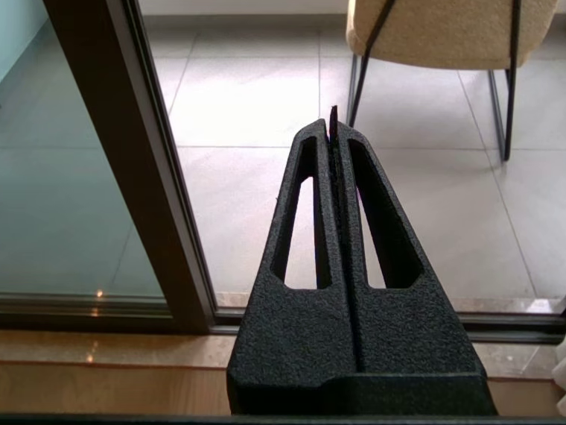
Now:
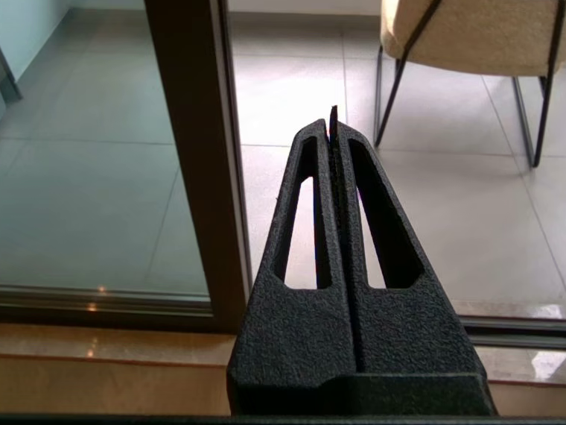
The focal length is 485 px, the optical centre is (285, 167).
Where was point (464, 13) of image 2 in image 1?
[420, 8]
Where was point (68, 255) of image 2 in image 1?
[23, 260]
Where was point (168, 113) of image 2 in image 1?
[89, 118]
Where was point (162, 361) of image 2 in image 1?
[124, 363]
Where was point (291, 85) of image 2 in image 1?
[265, 86]
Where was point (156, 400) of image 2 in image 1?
[116, 401]
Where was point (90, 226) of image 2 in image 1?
[38, 231]
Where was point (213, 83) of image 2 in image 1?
[124, 86]
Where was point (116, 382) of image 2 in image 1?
[78, 384]
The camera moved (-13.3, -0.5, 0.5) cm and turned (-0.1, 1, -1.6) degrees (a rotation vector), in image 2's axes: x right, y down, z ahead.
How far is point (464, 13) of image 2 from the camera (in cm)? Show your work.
In image 1: (420, 8)
Lens distortion: small
With the camera's turn undone = (420, 8) rotated by (0.1, -1, 1.6) degrees = (415, 12)
Shift in x = 415 − 464 = -49 px
Pixels from centre = 415 − 285 = 130 px
Depth = (focal length × move right − pixels from centre × move ahead) ÷ shift = (485 × (-13.3) − 130 × 0.5) ÷ (-49) = (-6450.5 − 65) ÷ (-49) = -6515.5 ÷ (-49) = 133.0 cm
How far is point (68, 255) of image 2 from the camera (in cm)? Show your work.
In image 1: (23, 260)
Lens distortion: small
With the camera's turn undone = (23, 260) rotated by (0.1, -1, 1.6) degrees = (10, 252)
Shift in x = 10 − 68 = -58 px
Pixels from centre = 10 − 285 = -275 px
Depth = (focal length × move right − pixels from centre × move ahead) ÷ shift = (485 × (-13.3) − (-275) × 0.5) ÷ (-58) = (-6450.5 − (-137.5)) ÷ (-58) = -6313 ÷ (-58) = 108.8 cm
